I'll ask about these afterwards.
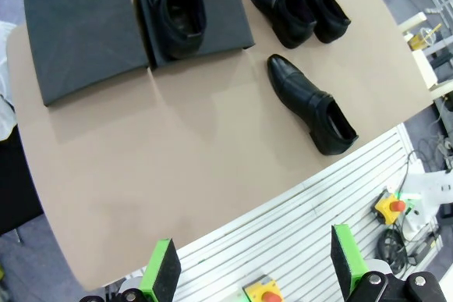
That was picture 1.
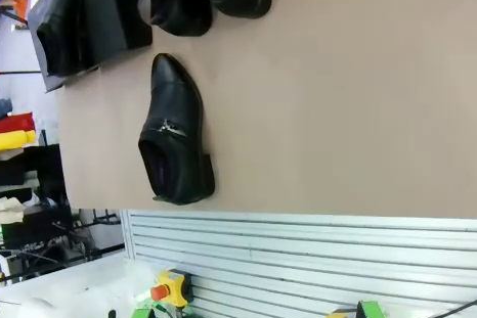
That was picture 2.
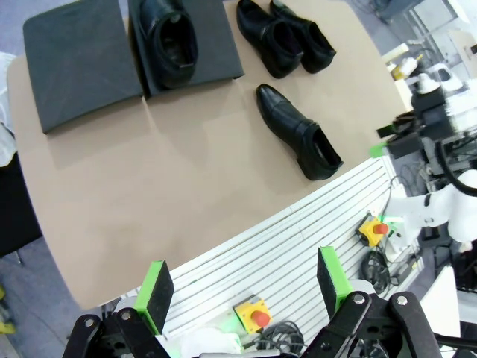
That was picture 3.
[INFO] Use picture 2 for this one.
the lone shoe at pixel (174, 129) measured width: 10.5 cm
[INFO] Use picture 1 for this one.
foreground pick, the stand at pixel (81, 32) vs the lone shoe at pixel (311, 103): the stand
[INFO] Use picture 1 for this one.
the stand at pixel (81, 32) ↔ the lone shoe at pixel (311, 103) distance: 48.1 cm
